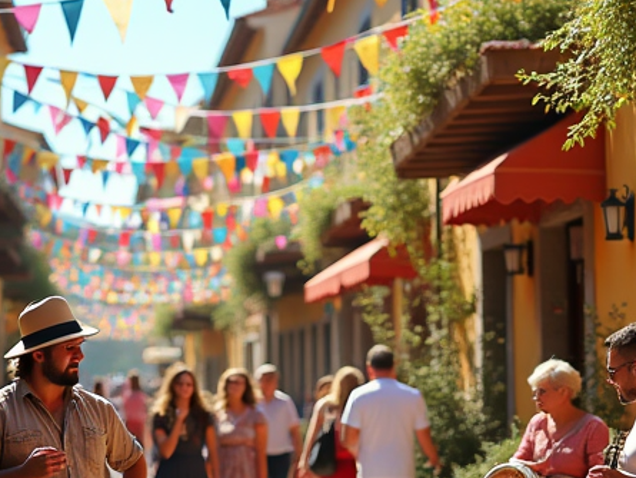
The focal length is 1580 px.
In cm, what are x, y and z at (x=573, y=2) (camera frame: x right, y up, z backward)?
(177, 164, -1117)

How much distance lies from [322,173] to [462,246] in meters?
8.42

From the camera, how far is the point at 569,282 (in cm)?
1316

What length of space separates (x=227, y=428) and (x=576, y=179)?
405cm

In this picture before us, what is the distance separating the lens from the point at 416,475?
13.1 metres

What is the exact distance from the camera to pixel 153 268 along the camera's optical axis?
4023cm

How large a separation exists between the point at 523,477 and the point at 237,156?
1249cm

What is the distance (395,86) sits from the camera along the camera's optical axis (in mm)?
12856

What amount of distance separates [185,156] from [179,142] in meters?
1.16

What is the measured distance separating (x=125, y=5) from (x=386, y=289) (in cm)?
967

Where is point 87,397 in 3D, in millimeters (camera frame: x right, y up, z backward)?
(-858, -589, -5858)

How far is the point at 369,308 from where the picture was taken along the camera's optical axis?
779 inches

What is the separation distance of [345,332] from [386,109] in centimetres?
1294

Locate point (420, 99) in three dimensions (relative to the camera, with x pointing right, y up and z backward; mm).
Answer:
(804, 1093, -12573)

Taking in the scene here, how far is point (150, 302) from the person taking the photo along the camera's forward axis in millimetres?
44239

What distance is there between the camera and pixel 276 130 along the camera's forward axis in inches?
1423

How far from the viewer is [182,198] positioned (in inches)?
1058

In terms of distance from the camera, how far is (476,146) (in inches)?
514

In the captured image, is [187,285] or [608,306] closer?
[608,306]
